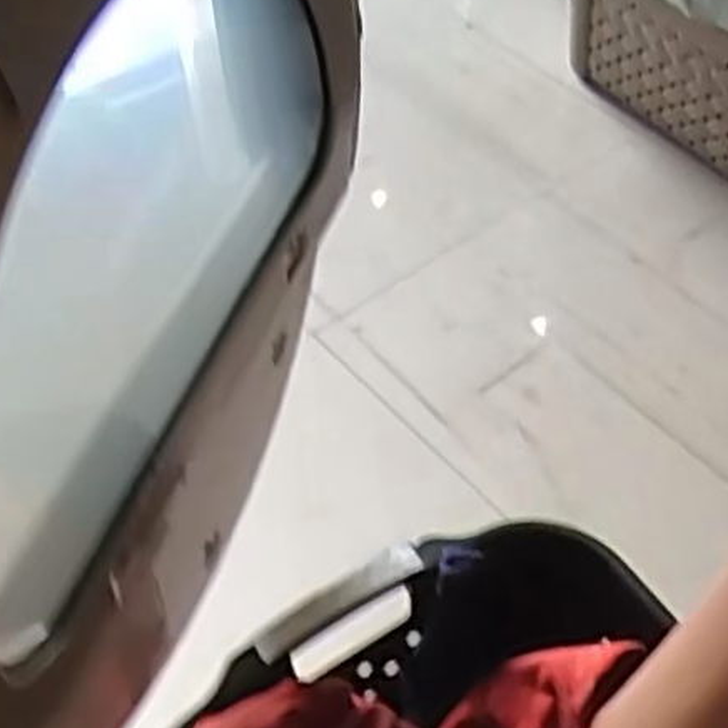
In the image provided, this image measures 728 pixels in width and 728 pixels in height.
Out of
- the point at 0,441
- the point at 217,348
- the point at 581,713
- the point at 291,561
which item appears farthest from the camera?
the point at 291,561

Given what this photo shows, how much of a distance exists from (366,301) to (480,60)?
1.765ft

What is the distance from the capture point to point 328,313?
1219mm

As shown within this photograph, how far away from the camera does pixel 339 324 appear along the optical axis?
122.1 cm

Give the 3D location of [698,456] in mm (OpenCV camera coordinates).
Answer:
(389, 108, 1144)

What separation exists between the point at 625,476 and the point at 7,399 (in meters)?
0.632

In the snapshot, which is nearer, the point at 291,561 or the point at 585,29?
the point at 291,561

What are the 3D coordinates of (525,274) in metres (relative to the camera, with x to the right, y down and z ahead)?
(0.211, -0.117, 1.291)

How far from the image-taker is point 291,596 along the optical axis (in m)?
1.048

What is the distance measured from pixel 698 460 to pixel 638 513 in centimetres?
11.8

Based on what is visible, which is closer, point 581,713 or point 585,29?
point 581,713

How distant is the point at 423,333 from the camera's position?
120.9 cm

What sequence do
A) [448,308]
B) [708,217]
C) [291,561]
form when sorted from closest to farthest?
1. [291,561]
2. [448,308]
3. [708,217]

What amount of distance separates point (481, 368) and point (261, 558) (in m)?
0.337

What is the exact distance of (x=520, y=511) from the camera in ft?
3.566

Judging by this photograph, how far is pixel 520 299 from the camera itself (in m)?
1.258

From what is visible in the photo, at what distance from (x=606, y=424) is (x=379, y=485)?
274 millimetres

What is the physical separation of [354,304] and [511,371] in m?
0.212

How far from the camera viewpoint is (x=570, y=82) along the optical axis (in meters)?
1.549

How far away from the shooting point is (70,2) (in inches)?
13.58

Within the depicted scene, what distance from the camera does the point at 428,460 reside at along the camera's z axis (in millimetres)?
1105

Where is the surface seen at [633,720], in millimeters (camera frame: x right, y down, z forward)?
(107, 140, 399)

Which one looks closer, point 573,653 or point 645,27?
point 573,653
